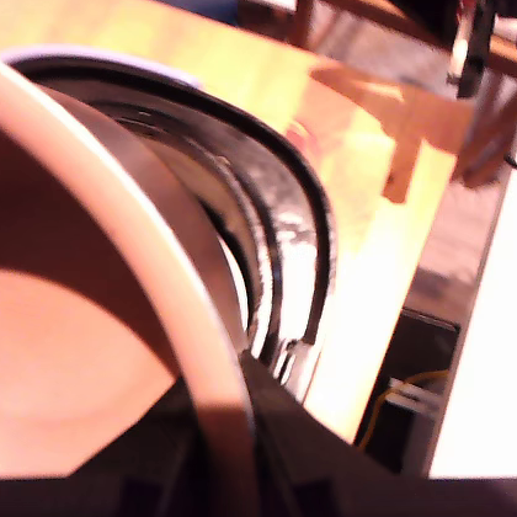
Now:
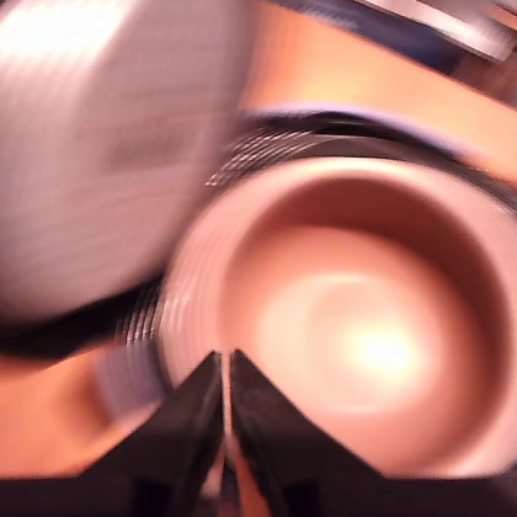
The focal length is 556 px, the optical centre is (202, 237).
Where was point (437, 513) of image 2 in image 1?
on the gripper
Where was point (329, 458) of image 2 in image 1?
on the gripper
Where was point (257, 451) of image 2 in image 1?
on the gripper
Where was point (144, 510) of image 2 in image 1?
on the gripper
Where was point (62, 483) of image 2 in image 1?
on the gripper
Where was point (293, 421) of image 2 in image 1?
on the gripper
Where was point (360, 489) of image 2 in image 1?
on the gripper
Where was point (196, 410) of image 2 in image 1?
on the gripper
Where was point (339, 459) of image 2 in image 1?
on the gripper
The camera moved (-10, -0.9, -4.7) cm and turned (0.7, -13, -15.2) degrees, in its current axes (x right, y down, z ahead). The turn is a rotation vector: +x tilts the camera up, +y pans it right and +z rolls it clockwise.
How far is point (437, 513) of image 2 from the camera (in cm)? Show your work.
In image 1: it moves with the camera, so can't triangulate
Estimated depth ~ 5.2 cm
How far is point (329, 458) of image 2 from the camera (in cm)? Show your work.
In image 1: it moves with the camera, so can't triangulate
Estimated depth ~ 8.3 cm
